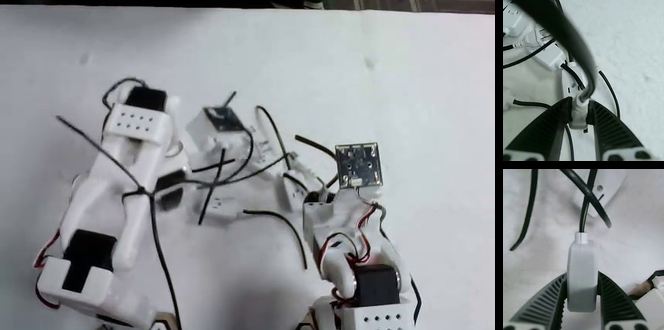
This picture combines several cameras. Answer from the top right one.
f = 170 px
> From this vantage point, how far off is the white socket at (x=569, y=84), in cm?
Its depth is about 20.0 cm.
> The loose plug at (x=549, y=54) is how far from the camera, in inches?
The depth is 8.2 in.
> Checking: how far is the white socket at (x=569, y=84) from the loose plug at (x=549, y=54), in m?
Roughly 0.046 m.
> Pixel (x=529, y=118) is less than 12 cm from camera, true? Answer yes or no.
no
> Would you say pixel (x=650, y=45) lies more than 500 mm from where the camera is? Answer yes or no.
no
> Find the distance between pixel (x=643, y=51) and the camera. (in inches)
That's 9.2 in.
